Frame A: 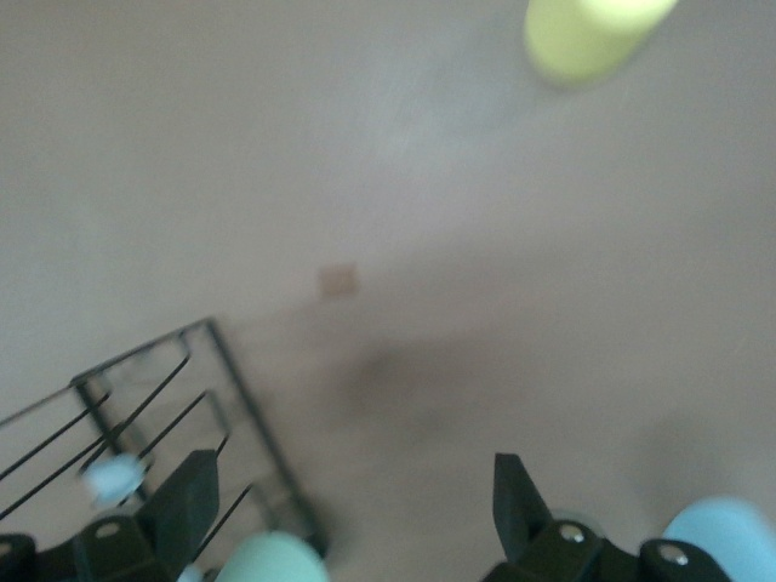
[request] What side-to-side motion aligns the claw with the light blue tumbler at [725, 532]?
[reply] right by 25.8 cm
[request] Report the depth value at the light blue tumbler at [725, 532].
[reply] 34.1 cm
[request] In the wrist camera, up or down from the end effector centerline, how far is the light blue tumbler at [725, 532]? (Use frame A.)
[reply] down by 13.6 cm
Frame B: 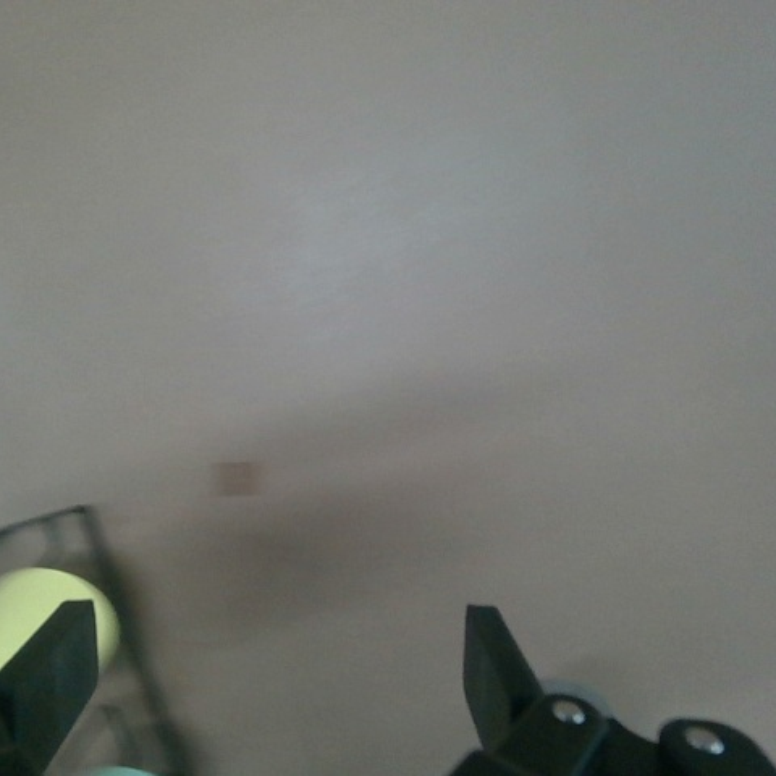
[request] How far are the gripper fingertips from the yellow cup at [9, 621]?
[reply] 20.4 cm
